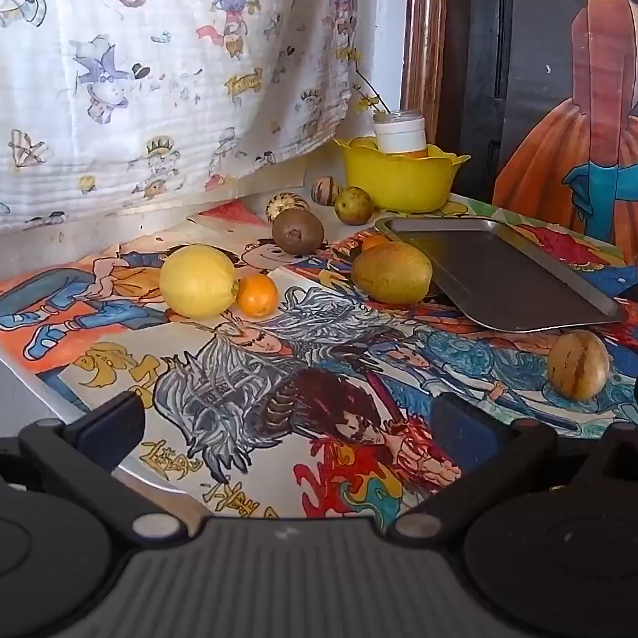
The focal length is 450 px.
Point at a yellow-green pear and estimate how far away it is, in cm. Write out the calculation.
Pixel: (353, 206)
Edges: (336, 197), (371, 215)
Size in the image = √((371 - 336)² + (215 - 197)²) = 39 px
Physical size ≈ 5.4 cm
Distance from the camera = focal length · physical size / size in the image = 450 · 5.4 / 39 = 62.3 cm
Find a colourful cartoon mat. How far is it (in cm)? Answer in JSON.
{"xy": [261, 369], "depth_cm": 27.7}
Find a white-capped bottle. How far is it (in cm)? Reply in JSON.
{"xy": [399, 130], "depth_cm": 63.2}
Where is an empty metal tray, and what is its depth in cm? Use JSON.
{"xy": [500, 266], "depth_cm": 48.4}
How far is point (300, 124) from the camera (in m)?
0.605
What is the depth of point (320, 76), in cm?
60.8
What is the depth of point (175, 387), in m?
0.233
